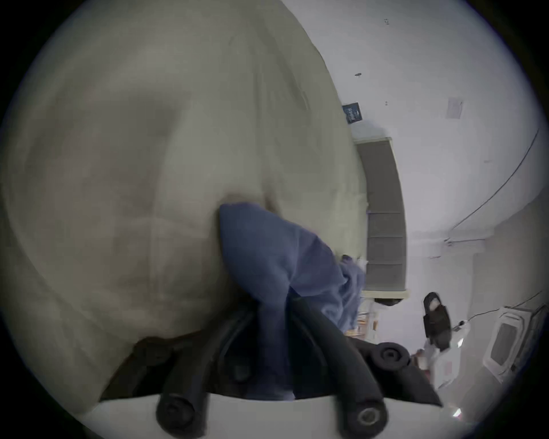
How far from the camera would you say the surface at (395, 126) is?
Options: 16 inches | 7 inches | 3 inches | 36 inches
36 inches
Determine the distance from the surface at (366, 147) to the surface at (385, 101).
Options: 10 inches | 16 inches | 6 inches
16 inches
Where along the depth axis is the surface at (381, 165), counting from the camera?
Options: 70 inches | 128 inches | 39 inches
39 inches
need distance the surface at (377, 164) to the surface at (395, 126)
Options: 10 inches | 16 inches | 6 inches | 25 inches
16 inches
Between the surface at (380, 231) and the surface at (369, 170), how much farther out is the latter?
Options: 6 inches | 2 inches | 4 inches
6 inches
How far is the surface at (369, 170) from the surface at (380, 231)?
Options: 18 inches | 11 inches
18 inches
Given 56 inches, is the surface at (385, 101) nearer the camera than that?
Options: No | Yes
Yes
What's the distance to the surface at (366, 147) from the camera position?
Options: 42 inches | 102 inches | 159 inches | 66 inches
42 inches
